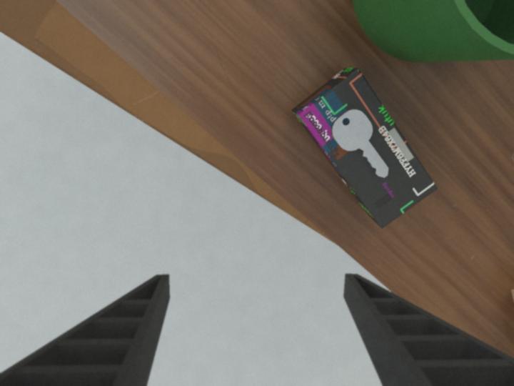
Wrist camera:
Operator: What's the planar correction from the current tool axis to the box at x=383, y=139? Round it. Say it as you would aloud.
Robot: eight centimetres to the right, two centimetres up
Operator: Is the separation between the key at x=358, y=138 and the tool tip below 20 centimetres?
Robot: yes
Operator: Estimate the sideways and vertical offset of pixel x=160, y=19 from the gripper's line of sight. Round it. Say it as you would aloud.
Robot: five centimetres to the left, eight centimetres up
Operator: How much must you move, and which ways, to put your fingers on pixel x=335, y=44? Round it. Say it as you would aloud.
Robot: five centimetres to the right, seven centimetres up, fifteen centimetres forward
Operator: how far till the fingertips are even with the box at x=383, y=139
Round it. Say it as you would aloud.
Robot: thirteen centimetres
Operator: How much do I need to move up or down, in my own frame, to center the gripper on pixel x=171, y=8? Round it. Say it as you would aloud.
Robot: nine centimetres up
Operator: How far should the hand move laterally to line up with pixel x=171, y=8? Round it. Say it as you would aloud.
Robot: four centimetres to the left
